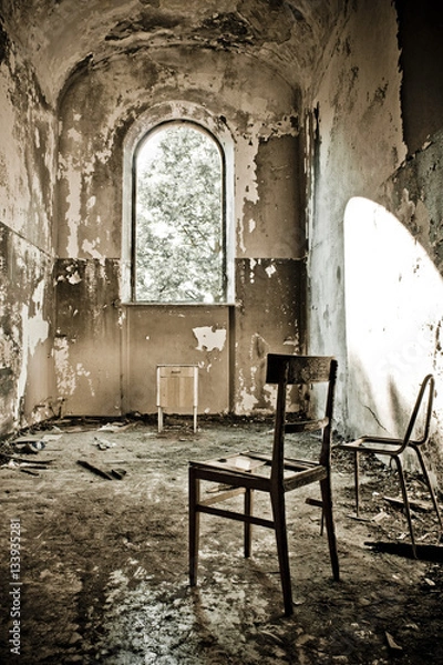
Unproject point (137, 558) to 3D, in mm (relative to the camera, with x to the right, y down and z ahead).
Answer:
(-401, 1081, 2236)

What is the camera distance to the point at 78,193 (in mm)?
6469

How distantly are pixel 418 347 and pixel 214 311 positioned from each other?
352 cm

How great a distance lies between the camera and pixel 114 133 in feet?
21.5

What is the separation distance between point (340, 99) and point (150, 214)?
299 centimetres

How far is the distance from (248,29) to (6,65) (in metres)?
3.13

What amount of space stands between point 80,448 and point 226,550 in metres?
2.73

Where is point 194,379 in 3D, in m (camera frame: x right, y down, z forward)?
(-0.32, 0.55, 5.48)

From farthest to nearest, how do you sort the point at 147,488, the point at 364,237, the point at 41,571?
1. the point at 364,237
2. the point at 147,488
3. the point at 41,571

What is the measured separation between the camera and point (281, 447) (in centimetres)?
180

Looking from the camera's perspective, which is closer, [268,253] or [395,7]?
[395,7]

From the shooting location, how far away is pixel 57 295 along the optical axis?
634cm

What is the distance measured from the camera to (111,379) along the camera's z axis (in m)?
6.32

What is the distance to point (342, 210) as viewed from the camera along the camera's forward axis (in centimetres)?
486

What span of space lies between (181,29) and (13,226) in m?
3.60

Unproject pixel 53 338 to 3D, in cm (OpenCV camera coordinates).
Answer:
(-226, 8, 627)

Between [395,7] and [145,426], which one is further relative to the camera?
[145,426]

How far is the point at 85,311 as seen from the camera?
634 centimetres

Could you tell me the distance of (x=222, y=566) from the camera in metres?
2.15

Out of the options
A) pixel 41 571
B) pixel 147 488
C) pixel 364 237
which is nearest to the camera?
pixel 41 571

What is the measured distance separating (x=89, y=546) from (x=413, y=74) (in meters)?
3.62

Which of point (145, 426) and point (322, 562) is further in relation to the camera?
point (145, 426)

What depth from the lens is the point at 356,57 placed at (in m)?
4.49
